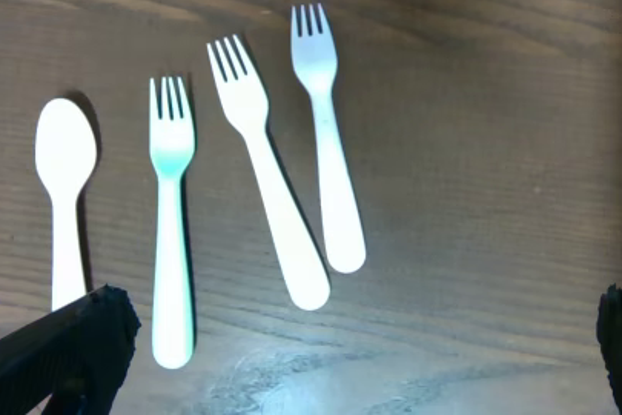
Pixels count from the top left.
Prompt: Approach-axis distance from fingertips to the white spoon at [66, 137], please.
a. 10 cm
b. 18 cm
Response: b.

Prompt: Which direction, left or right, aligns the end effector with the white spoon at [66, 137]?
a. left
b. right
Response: a.

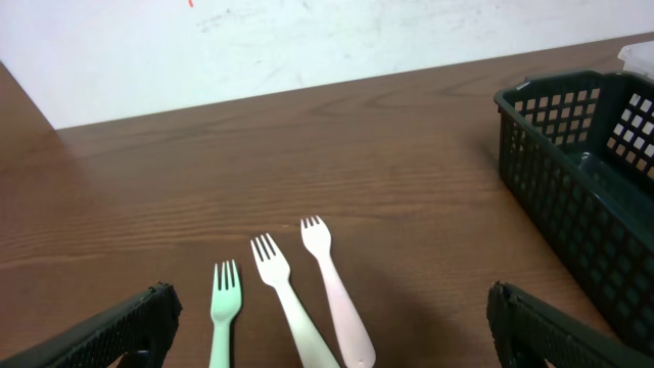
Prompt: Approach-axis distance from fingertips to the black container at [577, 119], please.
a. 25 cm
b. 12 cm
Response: a.

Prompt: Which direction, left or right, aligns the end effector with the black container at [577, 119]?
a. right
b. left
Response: a.

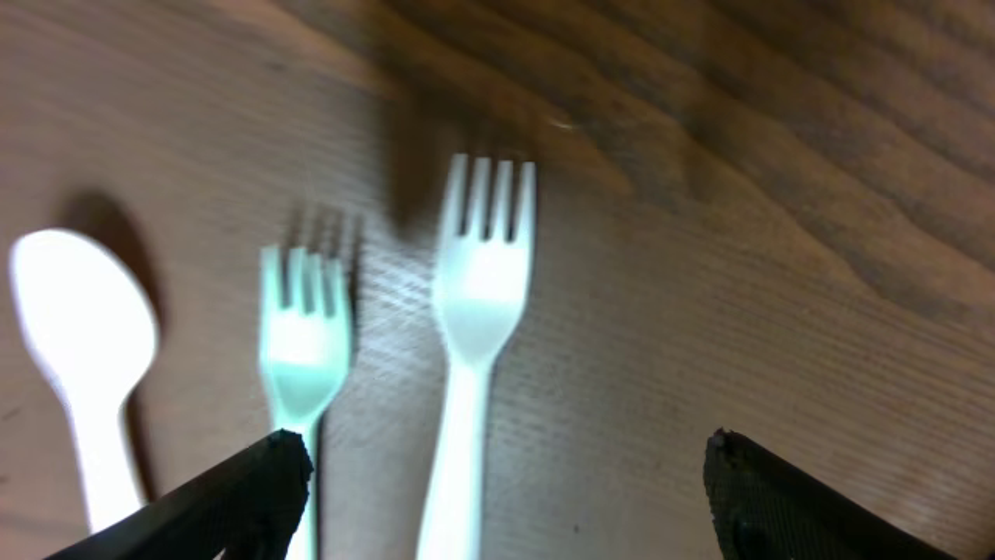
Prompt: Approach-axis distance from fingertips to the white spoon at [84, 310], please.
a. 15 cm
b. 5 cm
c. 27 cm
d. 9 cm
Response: b.

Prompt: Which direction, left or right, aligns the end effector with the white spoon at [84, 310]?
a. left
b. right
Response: a.

